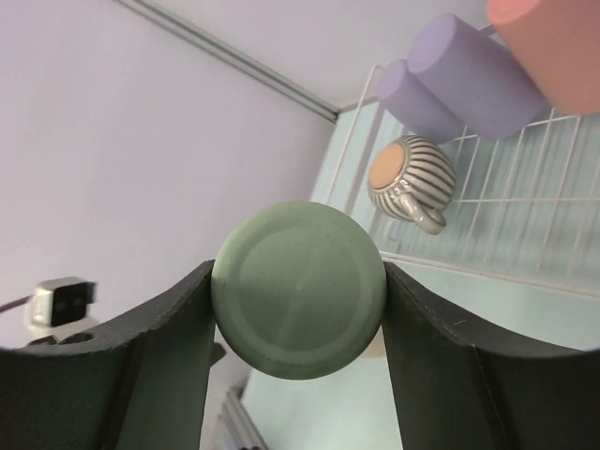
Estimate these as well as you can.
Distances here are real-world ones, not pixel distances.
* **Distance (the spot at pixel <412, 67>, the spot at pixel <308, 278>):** 12.5 inches
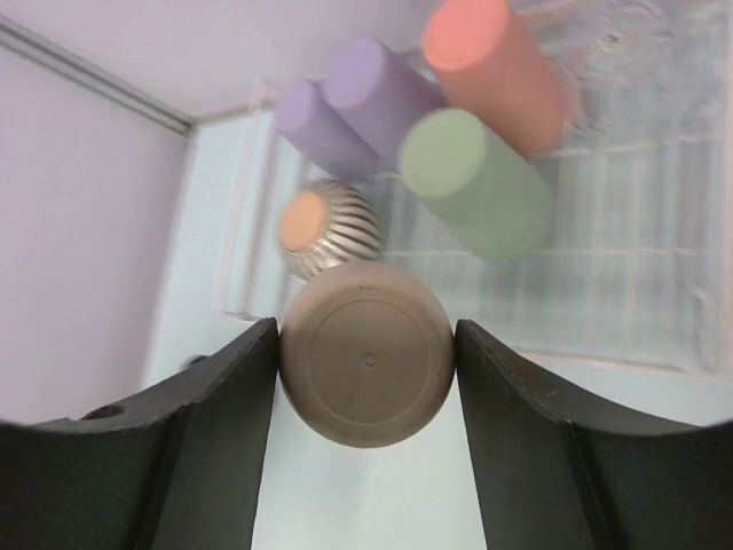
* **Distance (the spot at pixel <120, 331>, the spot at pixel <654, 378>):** 30.0 inches
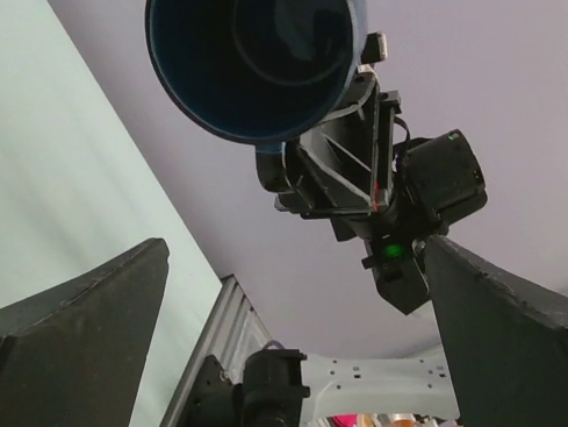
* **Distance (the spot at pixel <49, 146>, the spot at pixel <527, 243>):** 30.5 inches
